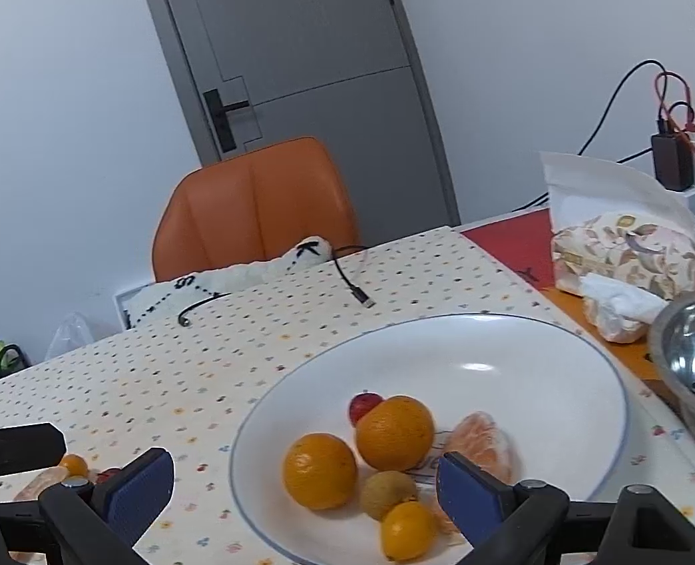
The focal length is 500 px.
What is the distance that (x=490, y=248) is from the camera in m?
0.548

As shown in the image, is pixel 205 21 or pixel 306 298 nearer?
pixel 306 298

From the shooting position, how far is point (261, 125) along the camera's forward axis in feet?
5.636

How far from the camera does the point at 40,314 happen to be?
1.731 m

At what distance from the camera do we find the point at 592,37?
81.9 centimetres

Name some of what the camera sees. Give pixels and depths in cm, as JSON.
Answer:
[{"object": "small yellow fruit", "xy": [408, 530], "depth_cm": 18.6}, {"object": "snack bag", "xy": [634, 252], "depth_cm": 32.3}, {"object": "white plate", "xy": [521, 338], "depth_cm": 29.0}]

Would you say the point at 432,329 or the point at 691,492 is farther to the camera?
the point at 432,329

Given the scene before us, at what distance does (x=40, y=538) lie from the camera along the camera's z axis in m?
0.069

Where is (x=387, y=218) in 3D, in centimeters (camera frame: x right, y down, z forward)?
(15.6, -24.6, 191.1)

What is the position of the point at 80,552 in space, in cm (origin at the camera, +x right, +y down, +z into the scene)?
(-3.9, 3.9, 5.8)

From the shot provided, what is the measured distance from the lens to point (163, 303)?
966mm

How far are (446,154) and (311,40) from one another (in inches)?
26.01

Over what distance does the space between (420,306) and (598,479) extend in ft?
0.952

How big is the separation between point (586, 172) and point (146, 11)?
1.730m

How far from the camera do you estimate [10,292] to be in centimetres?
167.9

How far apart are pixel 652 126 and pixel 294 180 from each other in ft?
2.335

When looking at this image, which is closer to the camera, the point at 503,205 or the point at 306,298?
the point at 306,298

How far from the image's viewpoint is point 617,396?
0.207 metres
